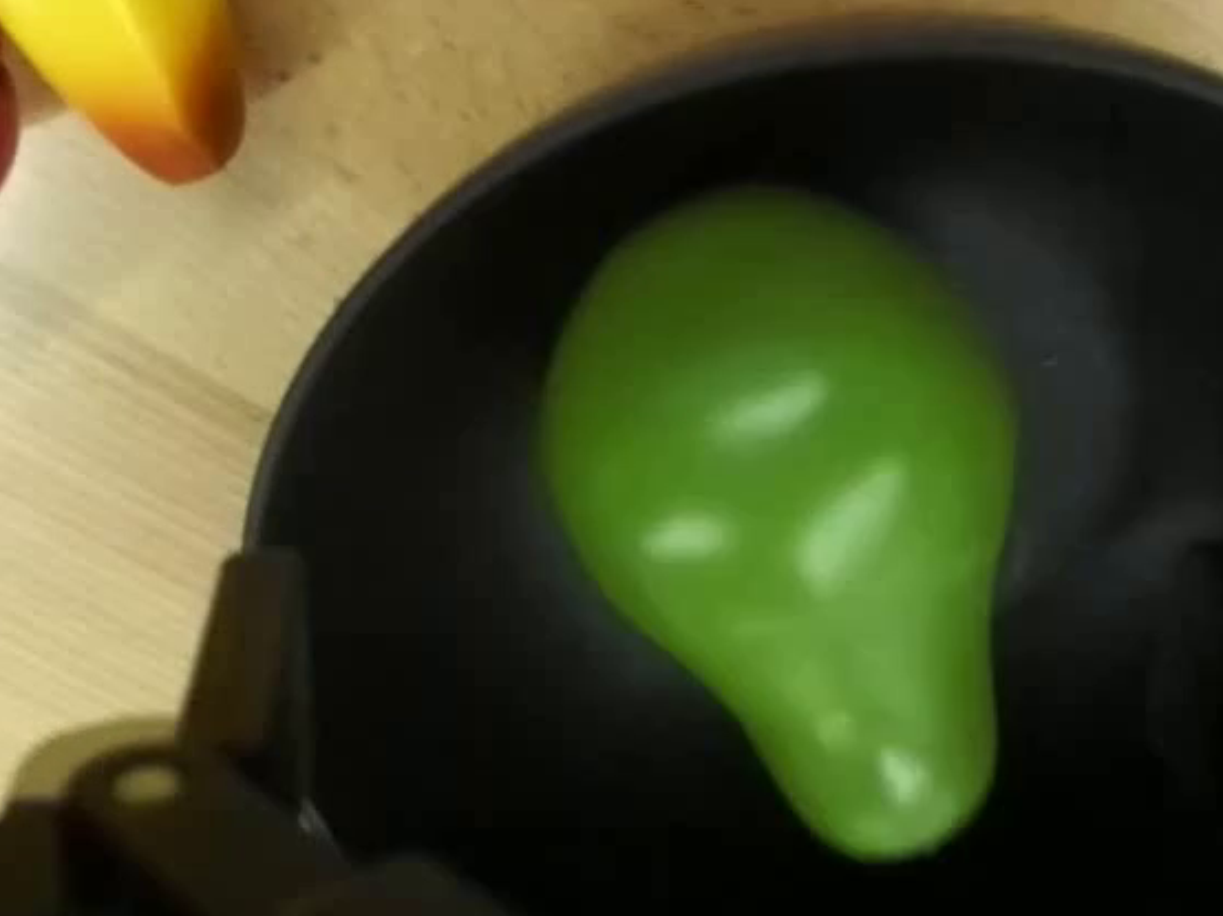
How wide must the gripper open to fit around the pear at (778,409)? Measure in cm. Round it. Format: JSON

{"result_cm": 6}

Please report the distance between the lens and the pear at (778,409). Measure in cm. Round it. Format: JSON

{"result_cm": 20}

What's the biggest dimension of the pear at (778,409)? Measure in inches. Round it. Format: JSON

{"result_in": 3}

